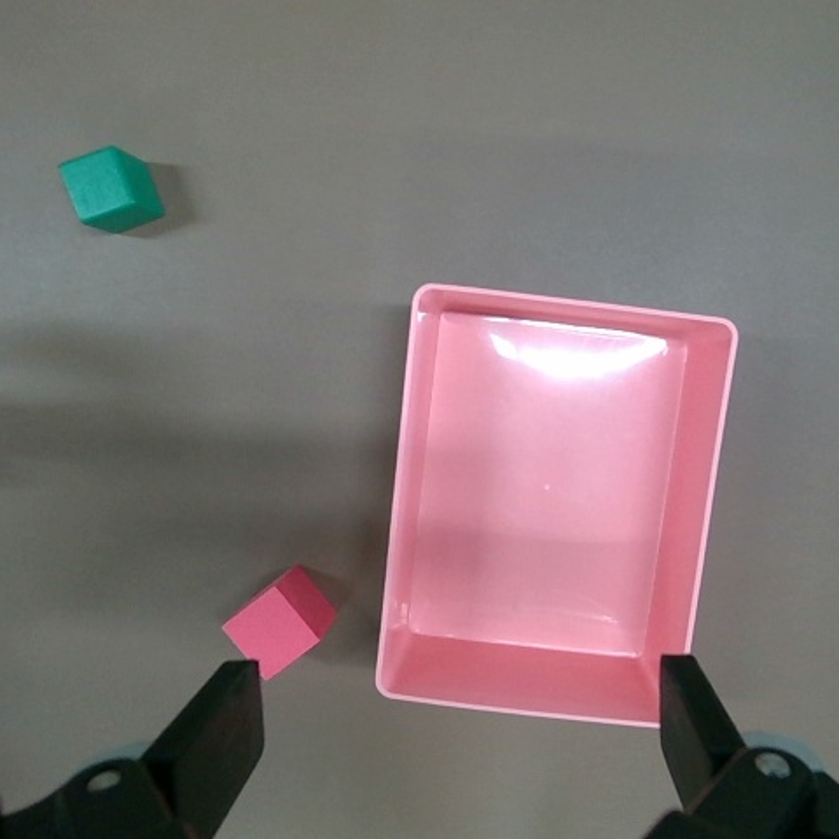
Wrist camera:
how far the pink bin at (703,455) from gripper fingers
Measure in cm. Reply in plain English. Distance from the fingertips to the pink bin at (703,455): 39.7 cm.
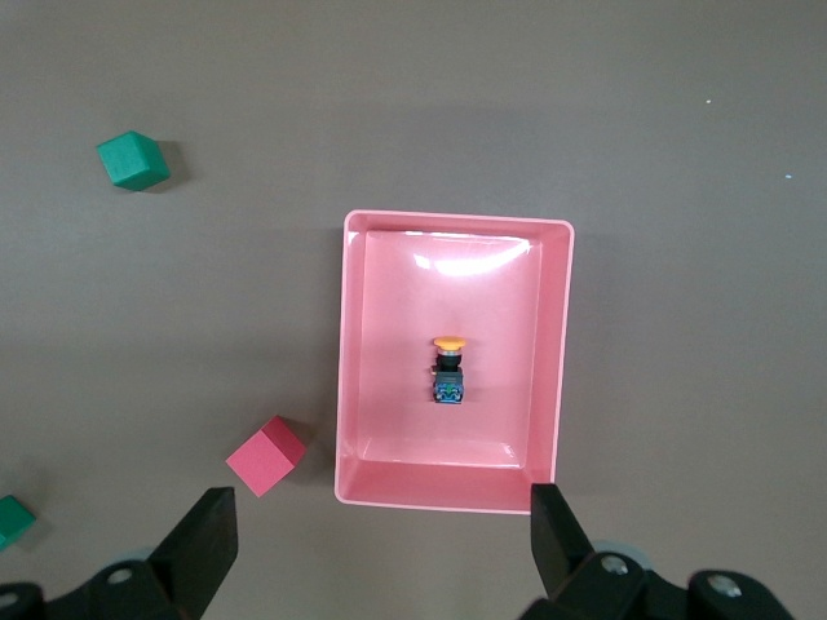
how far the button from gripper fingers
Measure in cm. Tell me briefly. Distance from the fingertips to the button: 44.4 cm.
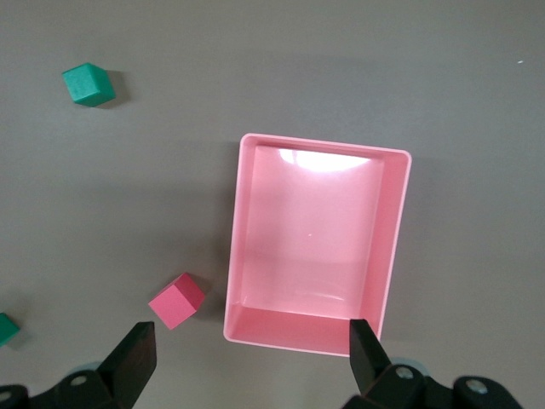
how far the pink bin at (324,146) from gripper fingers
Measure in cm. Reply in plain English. Distance from the fingertips to the pink bin at (324,146): 37.3 cm.
